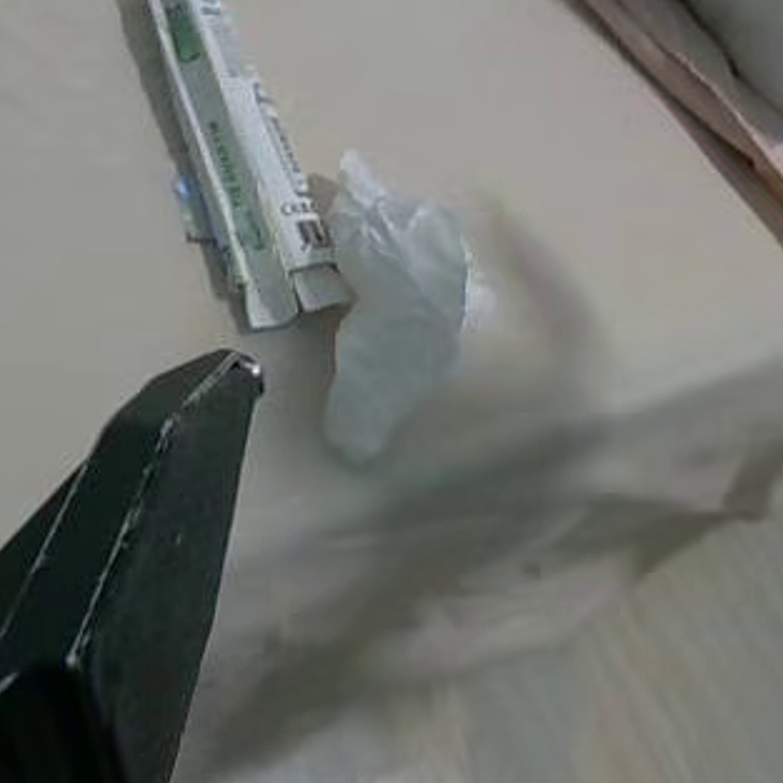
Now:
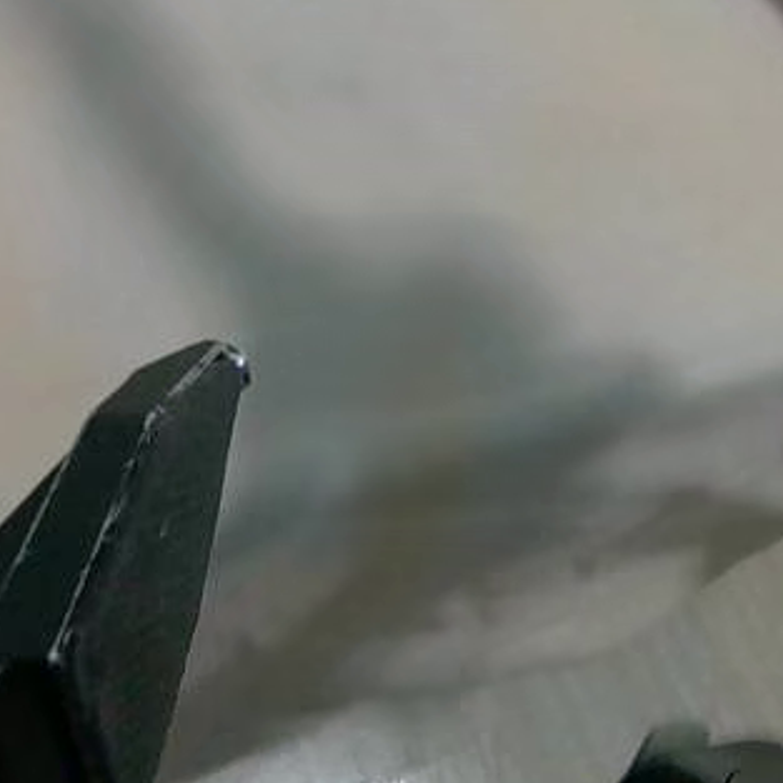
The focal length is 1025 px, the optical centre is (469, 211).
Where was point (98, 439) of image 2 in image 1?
on the gripper
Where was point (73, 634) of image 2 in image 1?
on the gripper
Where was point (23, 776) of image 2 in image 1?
on the gripper
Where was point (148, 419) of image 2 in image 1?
on the gripper
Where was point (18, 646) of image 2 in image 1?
on the gripper
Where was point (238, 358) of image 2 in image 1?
on the gripper
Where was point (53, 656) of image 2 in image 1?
on the gripper
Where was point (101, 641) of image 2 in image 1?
on the gripper
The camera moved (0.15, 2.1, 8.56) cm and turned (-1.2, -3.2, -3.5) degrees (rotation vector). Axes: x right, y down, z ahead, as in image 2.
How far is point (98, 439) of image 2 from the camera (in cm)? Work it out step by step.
Same point in image 1: it moves with the camera, so can't triangulate
Depth ≈ 8.5 cm
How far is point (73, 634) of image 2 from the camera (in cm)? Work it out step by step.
Same point in image 1: it moves with the camera, so can't triangulate
Depth ≈ 6.9 cm
